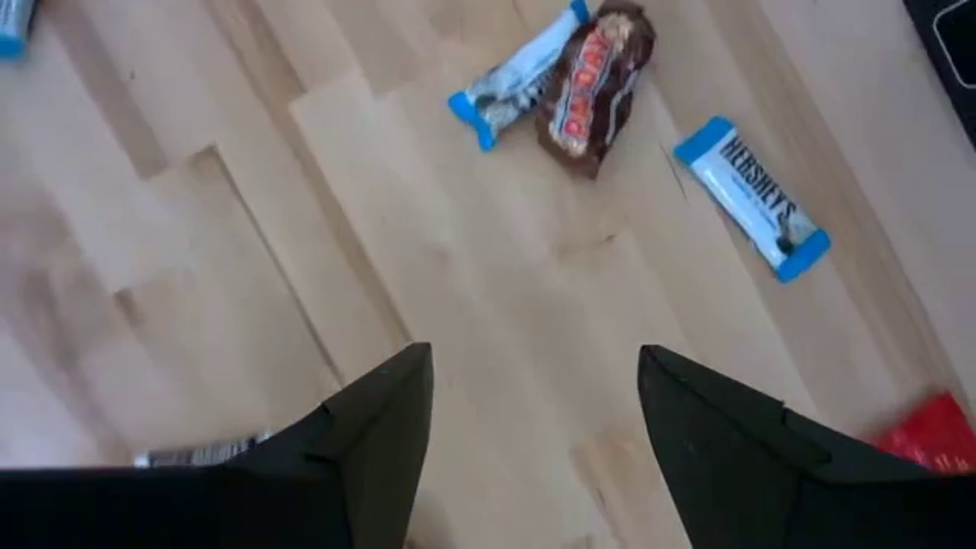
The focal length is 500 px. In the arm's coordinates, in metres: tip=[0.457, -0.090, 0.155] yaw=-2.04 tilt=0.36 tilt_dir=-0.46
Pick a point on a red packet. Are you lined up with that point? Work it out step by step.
Red packet: at (934, 439)
Going straight down, the gripper lands at: (514, 318)
Error right in the picture: about 0.228 m
Error up in the picture: about -0.068 m
Picture right, in the arm's axes = (cos(yaw), sin(yaw)) = (cos(-2.04), sin(-2.04)) = (-0.452, -0.892)
Picture up, in the arm's axes = (-sin(yaw), cos(yaw)) = (0.892, -0.452)
Move = error right * picture right + error up * picture up = 0.228 * (-0.452, -0.892) + (-0.068) * (0.892, -0.452) = (-0.164, -0.173) m
Target = tip + move = (0.457, -0.090) + (-0.164, -0.173) = (0.293, -0.263) m
Distance to move = sqrt((-0.164)^2 + (-0.173)^2) = 0.238 m
Lined up (within 0.02 m)? 0.238 >= 0.02, so no
